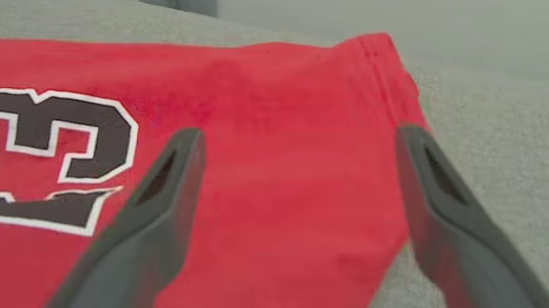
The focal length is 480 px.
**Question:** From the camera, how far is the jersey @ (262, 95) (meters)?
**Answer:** 0.244

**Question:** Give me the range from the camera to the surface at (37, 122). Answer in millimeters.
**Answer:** 211

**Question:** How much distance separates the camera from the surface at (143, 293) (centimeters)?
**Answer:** 7.8

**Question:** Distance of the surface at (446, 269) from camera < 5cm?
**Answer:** nope

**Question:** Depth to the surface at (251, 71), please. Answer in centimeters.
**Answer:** 25.0

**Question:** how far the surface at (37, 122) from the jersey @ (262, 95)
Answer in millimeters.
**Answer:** 104

